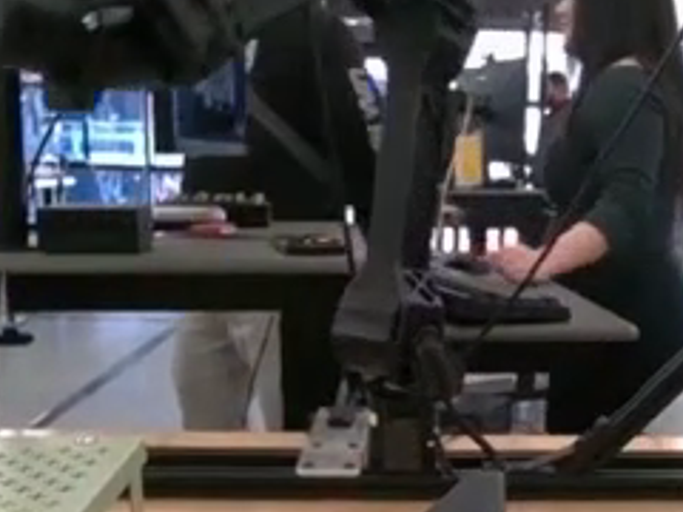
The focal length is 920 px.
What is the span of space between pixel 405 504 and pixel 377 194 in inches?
9.56

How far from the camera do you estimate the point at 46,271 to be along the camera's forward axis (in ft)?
3.565

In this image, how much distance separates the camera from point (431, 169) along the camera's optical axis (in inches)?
28.61

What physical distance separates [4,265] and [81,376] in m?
3.253

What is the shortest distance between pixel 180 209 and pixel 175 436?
2.026 ft

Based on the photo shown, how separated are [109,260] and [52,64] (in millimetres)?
596

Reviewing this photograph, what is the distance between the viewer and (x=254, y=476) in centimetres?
73.5

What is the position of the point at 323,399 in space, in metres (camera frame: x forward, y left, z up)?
(1.089, 0.019, -0.169)

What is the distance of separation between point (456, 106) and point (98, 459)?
426mm

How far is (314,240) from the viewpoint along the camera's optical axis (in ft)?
3.863

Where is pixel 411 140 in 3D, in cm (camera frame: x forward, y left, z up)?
(71.6, -5.5, 8.7)

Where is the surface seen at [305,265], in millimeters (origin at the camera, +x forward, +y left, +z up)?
(1081, 36, -13)

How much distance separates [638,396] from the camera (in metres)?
0.705

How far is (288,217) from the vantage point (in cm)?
154.1

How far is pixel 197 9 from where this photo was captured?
55.4cm

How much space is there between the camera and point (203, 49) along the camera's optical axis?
55.4cm

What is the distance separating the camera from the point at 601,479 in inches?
27.90

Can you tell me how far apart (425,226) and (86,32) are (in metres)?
0.301
